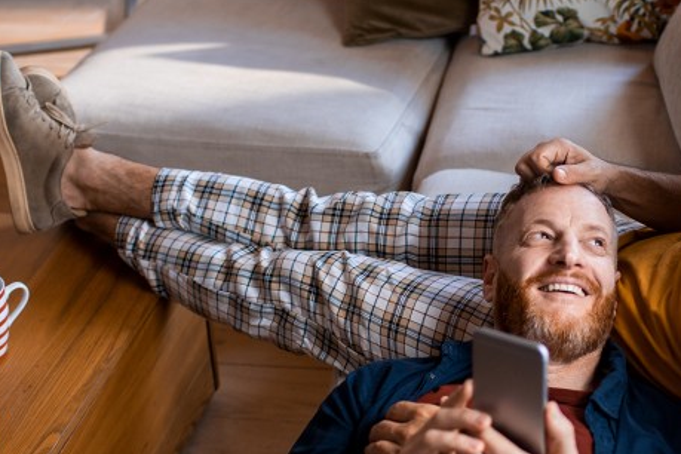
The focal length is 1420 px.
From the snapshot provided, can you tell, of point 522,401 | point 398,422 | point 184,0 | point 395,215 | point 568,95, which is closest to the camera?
point 522,401

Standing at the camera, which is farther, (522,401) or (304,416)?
(304,416)

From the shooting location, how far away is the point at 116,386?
2.08 metres

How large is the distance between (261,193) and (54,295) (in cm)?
35

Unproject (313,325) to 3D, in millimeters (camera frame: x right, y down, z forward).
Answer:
(-39, 145, 2099)

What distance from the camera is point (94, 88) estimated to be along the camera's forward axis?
9.16ft

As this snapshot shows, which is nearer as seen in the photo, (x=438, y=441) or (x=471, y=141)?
(x=438, y=441)

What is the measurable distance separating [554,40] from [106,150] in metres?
0.90

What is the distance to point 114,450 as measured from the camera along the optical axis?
6.86ft

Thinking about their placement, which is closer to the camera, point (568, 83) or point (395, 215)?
point (395, 215)

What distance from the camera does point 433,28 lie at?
2.96m

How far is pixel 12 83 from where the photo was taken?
7.40 ft

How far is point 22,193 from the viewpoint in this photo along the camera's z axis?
2246mm

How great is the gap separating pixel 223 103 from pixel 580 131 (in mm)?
680

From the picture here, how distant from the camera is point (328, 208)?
2208 millimetres

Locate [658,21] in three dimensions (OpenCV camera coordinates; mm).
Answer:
(618, -401, 2737)

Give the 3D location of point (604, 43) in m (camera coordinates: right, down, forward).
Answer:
(0.53, -0.37, 2.82)

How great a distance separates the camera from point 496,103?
264cm

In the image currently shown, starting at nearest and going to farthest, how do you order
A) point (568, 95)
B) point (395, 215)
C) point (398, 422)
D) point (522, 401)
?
point (522, 401) < point (398, 422) < point (395, 215) < point (568, 95)

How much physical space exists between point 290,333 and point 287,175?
22.2 inches

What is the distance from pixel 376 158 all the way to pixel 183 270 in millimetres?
528

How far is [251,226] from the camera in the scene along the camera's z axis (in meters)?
2.23

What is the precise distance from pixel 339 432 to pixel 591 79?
4.08ft
